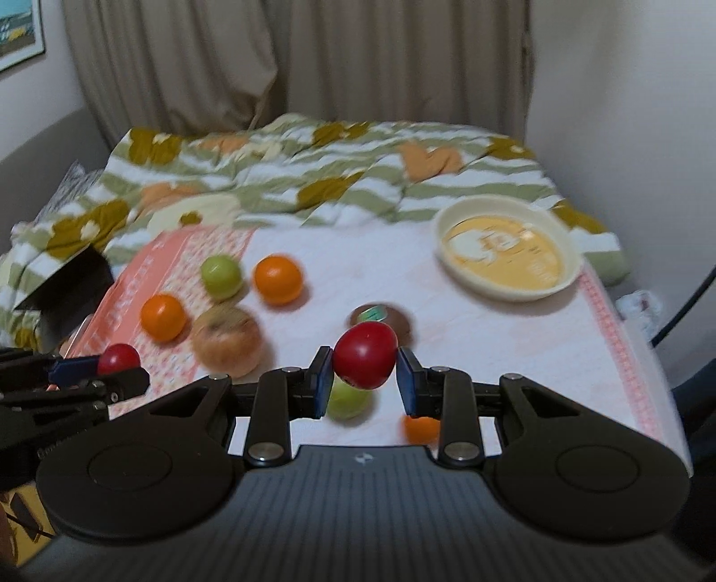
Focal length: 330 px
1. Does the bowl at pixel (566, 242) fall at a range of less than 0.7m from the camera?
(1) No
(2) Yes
2
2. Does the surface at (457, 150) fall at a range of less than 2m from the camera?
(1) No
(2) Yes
2
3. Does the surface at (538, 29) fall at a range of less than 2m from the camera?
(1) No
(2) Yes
2
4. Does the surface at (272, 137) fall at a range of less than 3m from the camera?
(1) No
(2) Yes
2
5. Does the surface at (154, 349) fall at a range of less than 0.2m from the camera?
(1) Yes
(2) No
2
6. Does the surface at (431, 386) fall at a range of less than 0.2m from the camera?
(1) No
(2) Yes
2
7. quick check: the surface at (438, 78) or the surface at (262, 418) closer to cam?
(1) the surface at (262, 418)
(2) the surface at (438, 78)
1
